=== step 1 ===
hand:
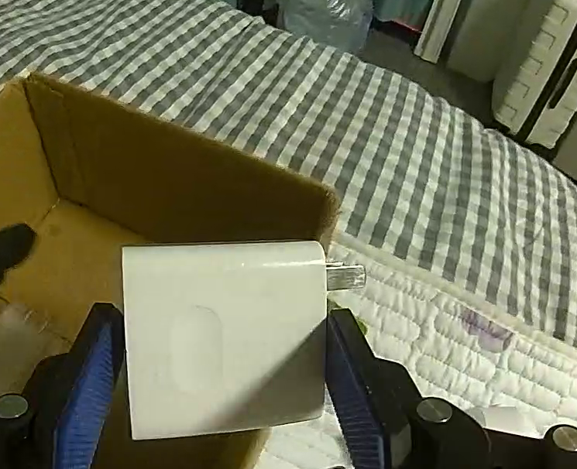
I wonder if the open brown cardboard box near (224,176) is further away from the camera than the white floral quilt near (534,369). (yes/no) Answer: no
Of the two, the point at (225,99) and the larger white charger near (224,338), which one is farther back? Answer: the point at (225,99)
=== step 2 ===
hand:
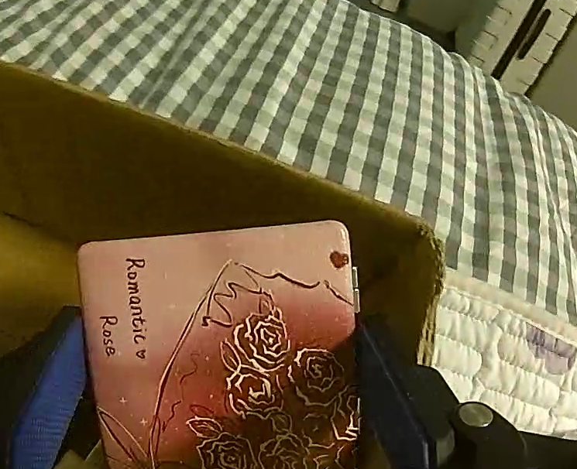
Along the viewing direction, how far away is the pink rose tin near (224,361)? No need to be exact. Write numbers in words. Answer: ten centimetres
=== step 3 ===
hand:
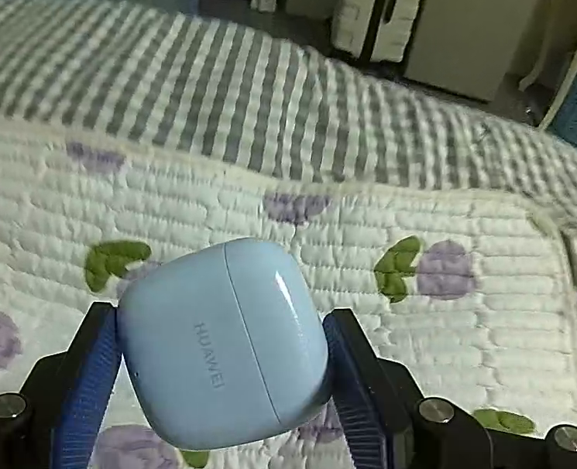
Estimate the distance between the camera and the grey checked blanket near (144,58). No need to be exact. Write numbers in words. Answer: thirty-seven centimetres
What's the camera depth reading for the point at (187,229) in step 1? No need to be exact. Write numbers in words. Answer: twenty-seven centimetres
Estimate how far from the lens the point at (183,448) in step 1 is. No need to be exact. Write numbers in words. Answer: twenty-four centimetres
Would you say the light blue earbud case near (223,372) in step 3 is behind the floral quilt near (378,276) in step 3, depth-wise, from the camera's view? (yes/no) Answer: no
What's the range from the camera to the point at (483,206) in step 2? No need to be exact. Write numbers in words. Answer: twenty-six centimetres
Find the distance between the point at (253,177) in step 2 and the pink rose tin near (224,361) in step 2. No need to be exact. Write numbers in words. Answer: six centimetres
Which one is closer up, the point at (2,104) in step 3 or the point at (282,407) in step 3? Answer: the point at (282,407) in step 3
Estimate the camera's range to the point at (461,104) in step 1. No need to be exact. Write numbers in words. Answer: one hundred eighty centimetres
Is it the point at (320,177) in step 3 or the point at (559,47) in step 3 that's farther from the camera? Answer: the point at (559,47) in step 3
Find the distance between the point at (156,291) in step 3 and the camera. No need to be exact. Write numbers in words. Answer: ten centimetres
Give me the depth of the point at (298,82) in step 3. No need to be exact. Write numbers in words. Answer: forty centimetres
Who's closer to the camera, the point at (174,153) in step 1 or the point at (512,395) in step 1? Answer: the point at (174,153) in step 1
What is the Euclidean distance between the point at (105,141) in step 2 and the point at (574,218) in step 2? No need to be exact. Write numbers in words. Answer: thirty centimetres
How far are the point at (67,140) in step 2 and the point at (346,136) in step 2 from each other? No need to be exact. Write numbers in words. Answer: sixteen centimetres
